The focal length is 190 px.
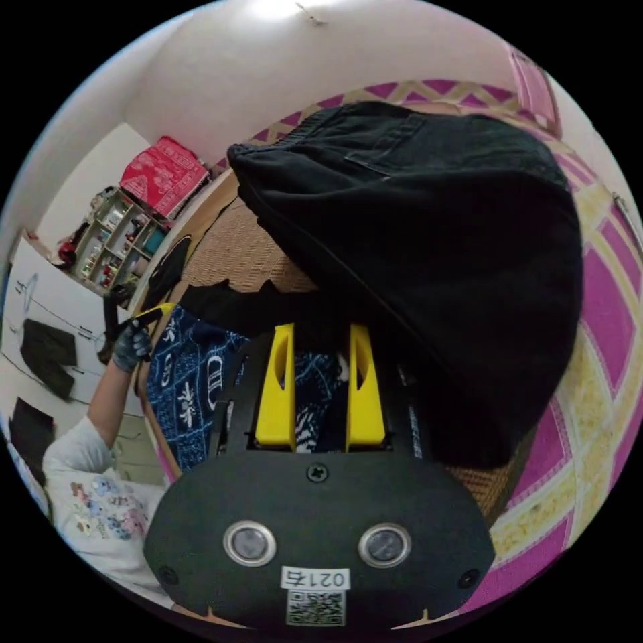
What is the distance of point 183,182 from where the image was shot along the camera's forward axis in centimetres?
161.1

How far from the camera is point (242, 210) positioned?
488 millimetres

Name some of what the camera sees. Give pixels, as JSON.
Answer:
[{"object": "blue long sleeve", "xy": [188, 374]}, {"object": "large black garment", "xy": [436, 268]}]

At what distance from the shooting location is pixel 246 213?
46.0 cm
